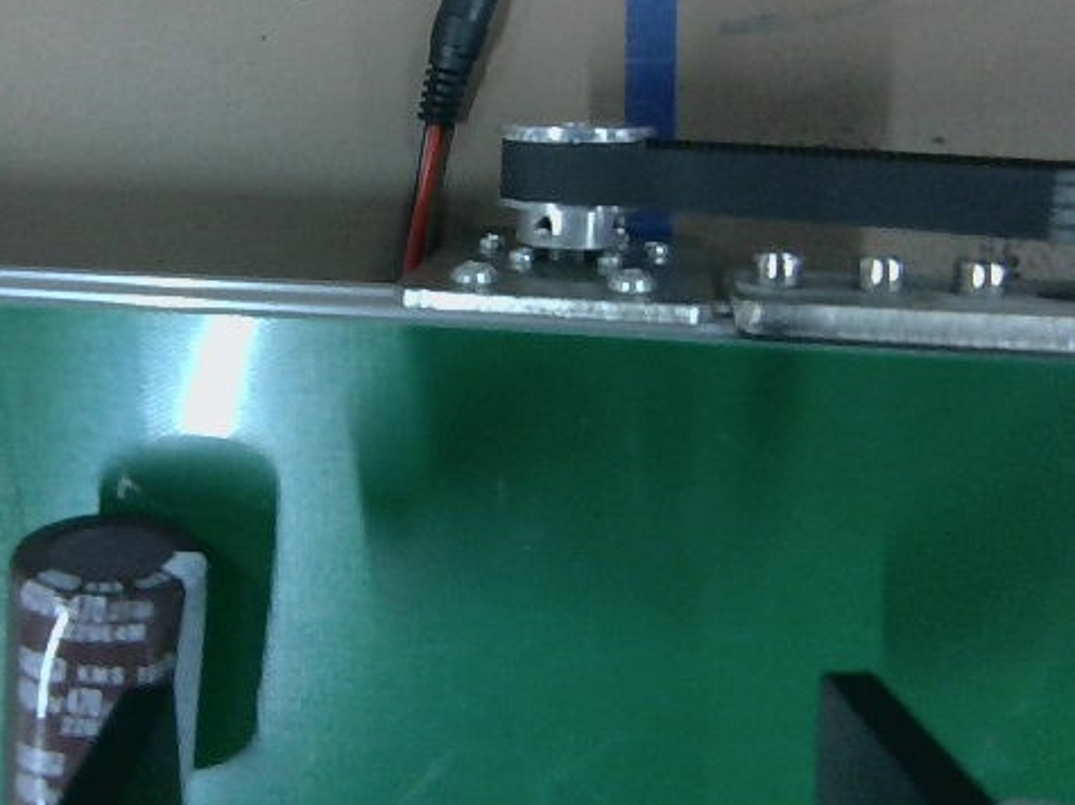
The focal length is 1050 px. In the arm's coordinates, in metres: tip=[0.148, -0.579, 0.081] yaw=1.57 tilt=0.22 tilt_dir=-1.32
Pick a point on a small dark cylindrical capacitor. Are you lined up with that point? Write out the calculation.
Small dark cylindrical capacitor: at (107, 591)
Where the gripper would land: (502, 663)
Gap right in the picture ≈ -0.057 m
Gap up in the picture ≈ 0.018 m
Picture right, in the arm's axes = (cos(yaw), sin(yaw)) = (cos(1.57), sin(1.57)) = (0.001, 1.000)
Picture up, in the arm's axes = (-sin(yaw), cos(yaw)) = (-1.000, 0.001)
Move = gap right × picture right + gap up × picture up = -0.057 × (0.001, 1.000) + 0.018 × (-1.000, 0.001) = (-0.018, -0.057) m
Target = tip + move = (0.148, -0.579) + (-0.018, -0.057) = (0.130, -0.636) m
Distance to move = √((-0.018)² + (-0.057)²) = 0.060 m
Lined up (within 0.02 m)? 0.060 ≥ 0.02, so no
